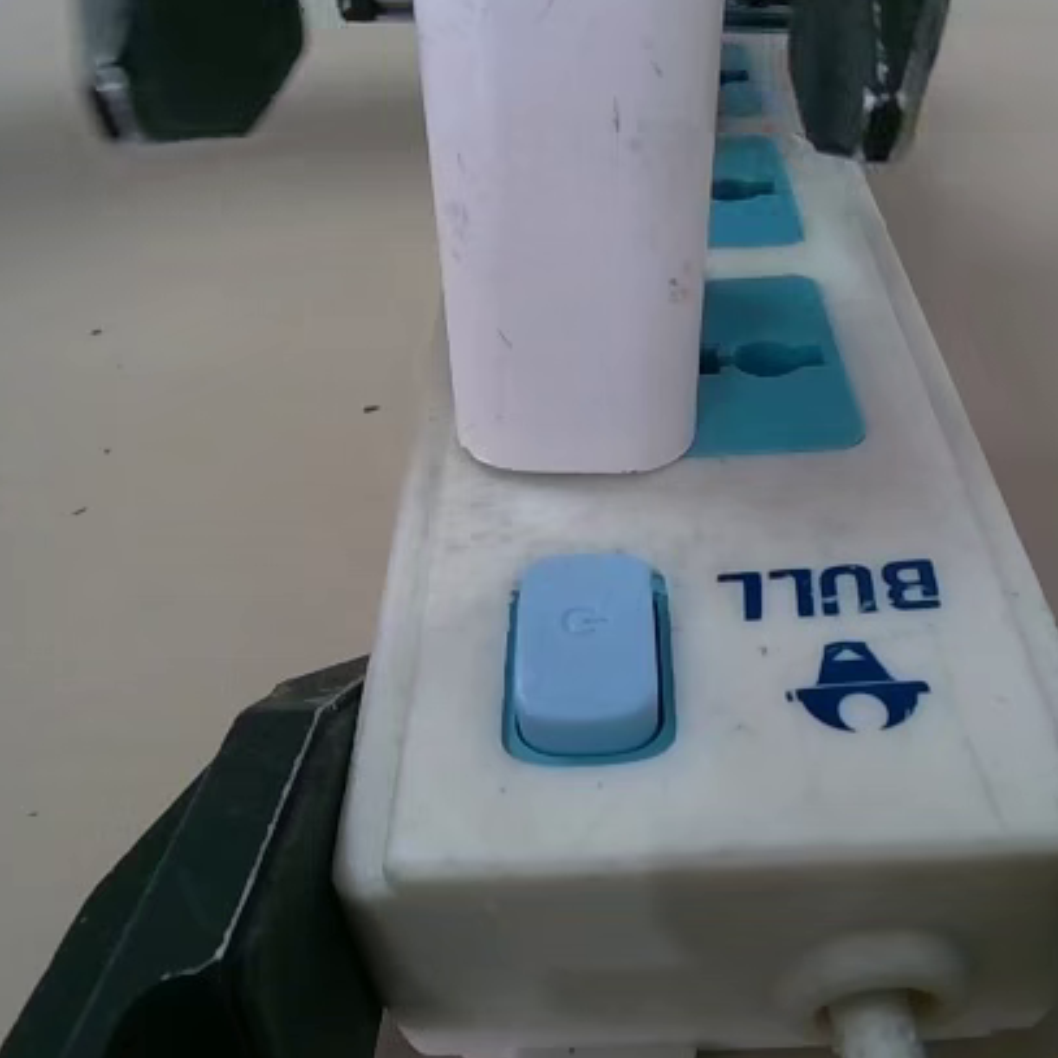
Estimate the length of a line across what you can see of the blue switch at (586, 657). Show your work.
Real size ≈ 1.2 cm
Edge pixels: (508, 657), (669, 657)
Apparent size = 669 - 508 = 161 px
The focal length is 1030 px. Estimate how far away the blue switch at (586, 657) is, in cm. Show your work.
Distance = focal length × real size / apparent size = 1030 × 1.2 / 161 = 7.7 cm
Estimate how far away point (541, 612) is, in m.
0.08
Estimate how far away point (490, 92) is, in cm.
7.3
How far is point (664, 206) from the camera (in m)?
0.08
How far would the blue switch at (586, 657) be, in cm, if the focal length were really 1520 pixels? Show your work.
Distance = focal length × real size / apparent size = 1520 × 1.2 / 161 = 11.3 cm
